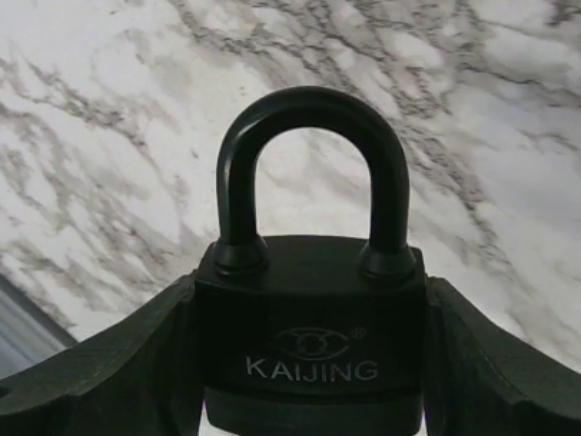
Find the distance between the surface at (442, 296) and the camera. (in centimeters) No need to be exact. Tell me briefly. It's 12cm away.
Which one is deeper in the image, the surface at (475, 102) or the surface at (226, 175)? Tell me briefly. The surface at (475, 102).
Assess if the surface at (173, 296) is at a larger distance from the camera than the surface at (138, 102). No.
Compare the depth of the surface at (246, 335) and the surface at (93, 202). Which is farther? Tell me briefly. The surface at (93, 202) is further.
